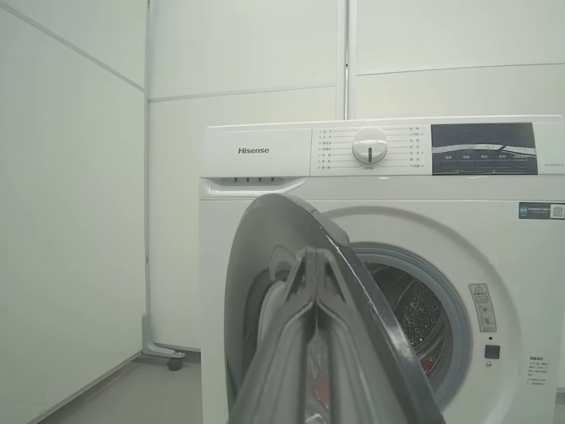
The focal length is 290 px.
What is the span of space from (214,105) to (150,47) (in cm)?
37.5

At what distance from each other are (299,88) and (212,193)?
0.72m

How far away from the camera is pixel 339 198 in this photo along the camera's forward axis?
17.31 inches

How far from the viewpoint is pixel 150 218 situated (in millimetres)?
1237

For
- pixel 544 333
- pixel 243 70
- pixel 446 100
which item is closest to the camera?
pixel 544 333

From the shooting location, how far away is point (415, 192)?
0.41m

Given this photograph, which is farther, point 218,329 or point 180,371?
point 180,371

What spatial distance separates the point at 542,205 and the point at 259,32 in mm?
1081

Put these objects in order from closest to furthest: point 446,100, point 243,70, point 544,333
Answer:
point 544,333, point 446,100, point 243,70

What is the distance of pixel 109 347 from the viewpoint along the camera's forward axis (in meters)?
1.10

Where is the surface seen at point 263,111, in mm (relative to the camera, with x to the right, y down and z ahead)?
(-66, -373, 1098)

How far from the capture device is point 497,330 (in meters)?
0.40

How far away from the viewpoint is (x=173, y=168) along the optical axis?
1.20 m

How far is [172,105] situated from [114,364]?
3.380 feet

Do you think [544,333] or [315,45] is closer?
[544,333]

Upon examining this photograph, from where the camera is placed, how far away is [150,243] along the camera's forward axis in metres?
1.24

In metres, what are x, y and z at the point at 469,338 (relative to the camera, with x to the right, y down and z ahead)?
(0.295, 0.201, 0.415)

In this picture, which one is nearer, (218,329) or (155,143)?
(218,329)

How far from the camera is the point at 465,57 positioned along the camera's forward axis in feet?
2.95

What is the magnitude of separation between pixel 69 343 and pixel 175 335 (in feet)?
1.23

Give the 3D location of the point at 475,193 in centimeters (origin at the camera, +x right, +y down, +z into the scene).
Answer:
(27.9, -2.7, 39.0)

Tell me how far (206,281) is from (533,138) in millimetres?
555

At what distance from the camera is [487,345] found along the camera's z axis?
408mm
